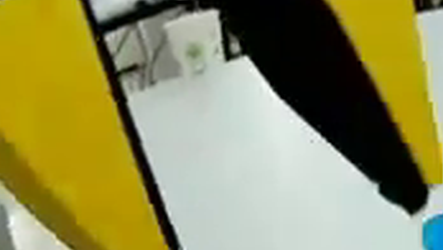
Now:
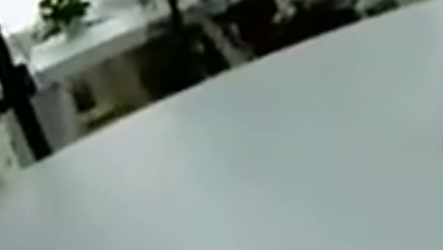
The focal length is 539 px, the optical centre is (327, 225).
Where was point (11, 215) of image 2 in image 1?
[221, 98]
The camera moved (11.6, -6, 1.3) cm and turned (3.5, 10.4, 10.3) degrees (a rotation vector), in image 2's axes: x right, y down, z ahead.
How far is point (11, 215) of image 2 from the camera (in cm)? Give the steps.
Match in image 1: (221, 98)
Lens distortion: too large to triangulate
Estimated depth ≈ 52.1 cm
